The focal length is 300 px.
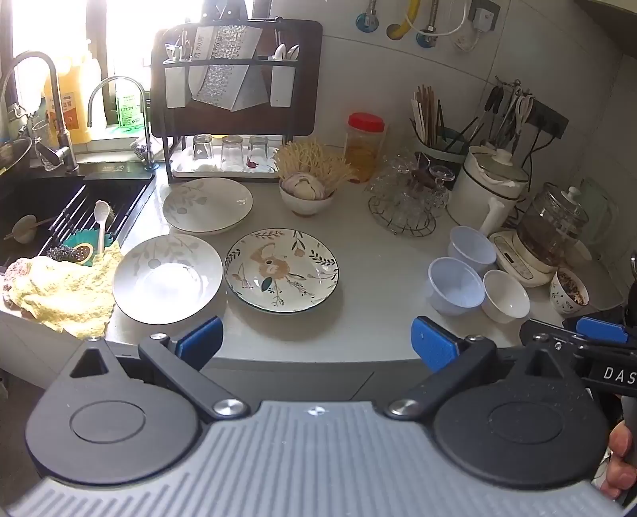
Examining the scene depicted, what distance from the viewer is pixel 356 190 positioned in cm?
74.2

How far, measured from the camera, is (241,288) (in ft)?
1.485

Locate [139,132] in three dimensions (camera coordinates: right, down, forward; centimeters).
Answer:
(-53.5, -35.3, 72.9)

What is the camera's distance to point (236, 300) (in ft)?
1.475

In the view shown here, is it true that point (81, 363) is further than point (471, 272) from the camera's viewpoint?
No

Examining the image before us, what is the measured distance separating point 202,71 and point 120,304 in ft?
1.506

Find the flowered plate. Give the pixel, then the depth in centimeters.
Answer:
(282, 271), 49.8 centimeters

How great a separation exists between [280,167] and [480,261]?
1.557 feet

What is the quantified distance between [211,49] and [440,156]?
598 millimetres

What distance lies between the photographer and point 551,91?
650 millimetres

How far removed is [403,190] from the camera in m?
0.587

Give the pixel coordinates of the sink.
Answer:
[60, 207]

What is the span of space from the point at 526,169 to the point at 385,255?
0.751 metres

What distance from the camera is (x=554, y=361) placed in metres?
0.069

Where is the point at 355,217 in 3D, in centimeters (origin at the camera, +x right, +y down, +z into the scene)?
(8.1, -7.2, 65.4)

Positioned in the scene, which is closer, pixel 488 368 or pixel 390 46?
pixel 488 368

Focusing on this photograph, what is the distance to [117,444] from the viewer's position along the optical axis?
0.039 meters

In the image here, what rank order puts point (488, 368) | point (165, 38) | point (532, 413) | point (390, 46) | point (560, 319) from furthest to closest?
point (390, 46), point (560, 319), point (165, 38), point (488, 368), point (532, 413)

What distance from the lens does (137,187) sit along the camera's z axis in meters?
0.657
